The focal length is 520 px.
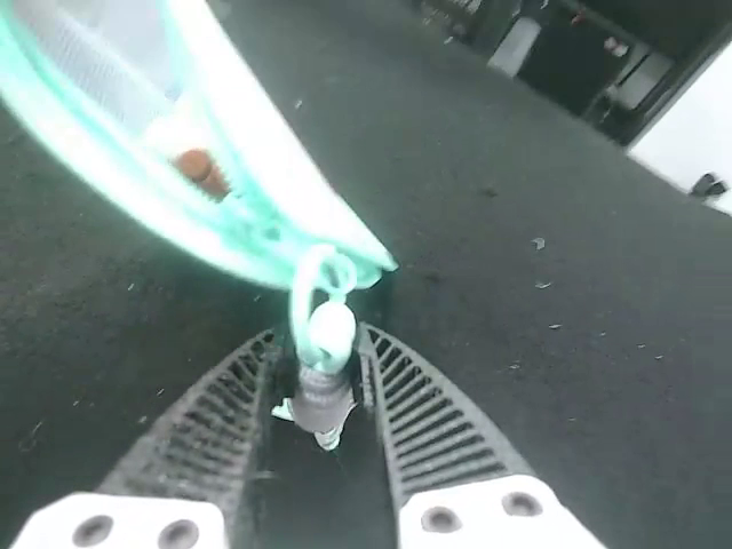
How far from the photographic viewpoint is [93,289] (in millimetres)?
242

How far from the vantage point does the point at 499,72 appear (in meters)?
0.456

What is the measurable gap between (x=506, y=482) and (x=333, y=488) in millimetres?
151

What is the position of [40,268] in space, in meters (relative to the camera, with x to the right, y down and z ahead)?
(-0.148, 0.000, 0.242)

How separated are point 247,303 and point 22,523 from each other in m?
0.122

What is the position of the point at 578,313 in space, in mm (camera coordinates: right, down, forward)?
(131, 28, 311)

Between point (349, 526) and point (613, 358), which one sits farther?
point (613, 358)

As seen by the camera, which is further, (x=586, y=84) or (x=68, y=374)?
(x=586, y=84)

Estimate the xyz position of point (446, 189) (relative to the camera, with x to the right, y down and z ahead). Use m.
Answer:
(0.059, -0.053, 0.348)

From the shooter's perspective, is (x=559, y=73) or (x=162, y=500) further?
(x=559, y=73)

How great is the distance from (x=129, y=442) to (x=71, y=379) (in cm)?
3.7

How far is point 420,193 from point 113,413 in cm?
21.7

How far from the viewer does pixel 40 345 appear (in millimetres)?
221

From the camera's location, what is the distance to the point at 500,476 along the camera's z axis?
86mm

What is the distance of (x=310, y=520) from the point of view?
20.9 centimetres

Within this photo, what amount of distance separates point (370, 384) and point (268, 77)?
31.2cm

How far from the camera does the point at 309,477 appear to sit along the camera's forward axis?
0.218m

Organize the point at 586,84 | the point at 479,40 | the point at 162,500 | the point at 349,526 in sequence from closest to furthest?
the point at 162,500 < the point at 349,526 < the point at 479,40 < the point at 586,84

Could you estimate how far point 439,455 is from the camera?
0.092m

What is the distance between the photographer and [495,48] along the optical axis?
0.644 meters

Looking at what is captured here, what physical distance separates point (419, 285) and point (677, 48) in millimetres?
1691

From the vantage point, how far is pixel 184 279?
25.7cm

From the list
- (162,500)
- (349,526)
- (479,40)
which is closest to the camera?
(162,500)
